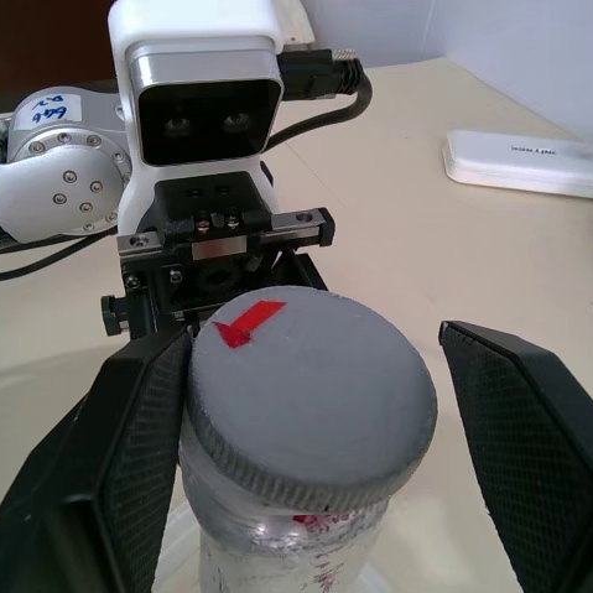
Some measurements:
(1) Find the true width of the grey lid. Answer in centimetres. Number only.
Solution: 4.2
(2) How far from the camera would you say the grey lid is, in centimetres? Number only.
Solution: 8.1
